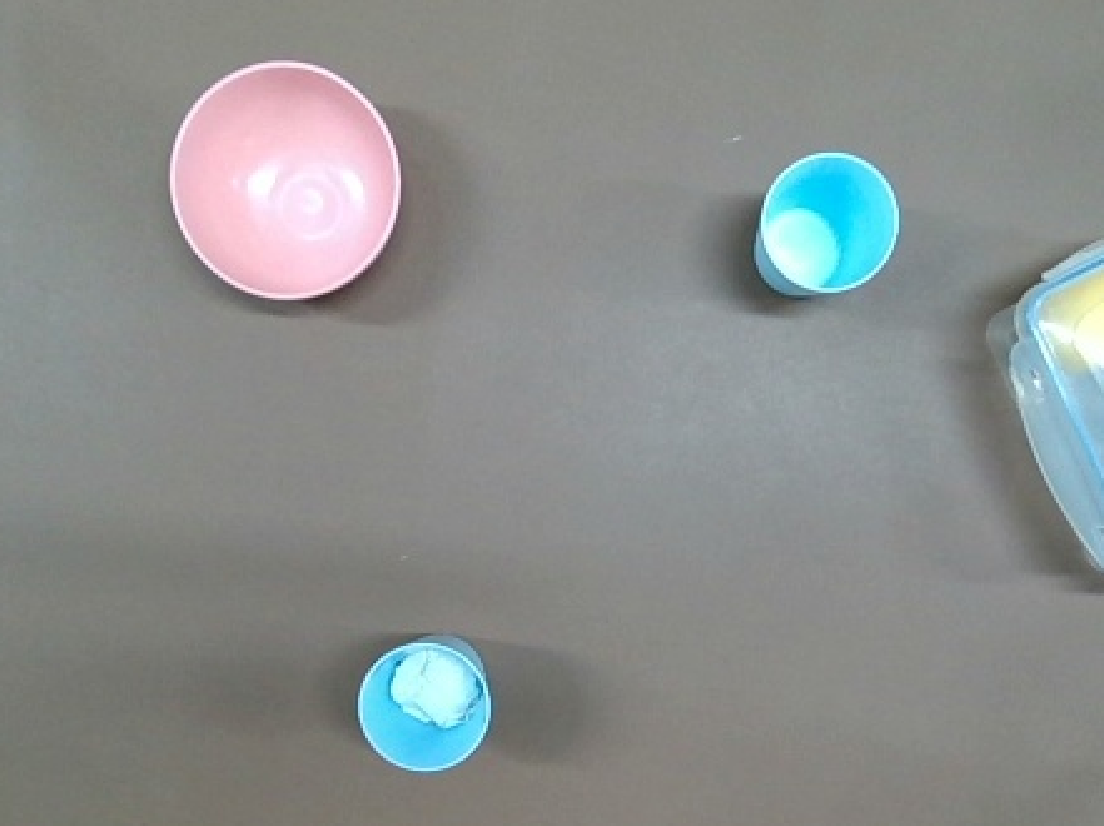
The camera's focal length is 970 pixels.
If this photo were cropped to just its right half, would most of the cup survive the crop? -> yes
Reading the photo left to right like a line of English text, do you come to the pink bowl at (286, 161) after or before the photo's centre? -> before
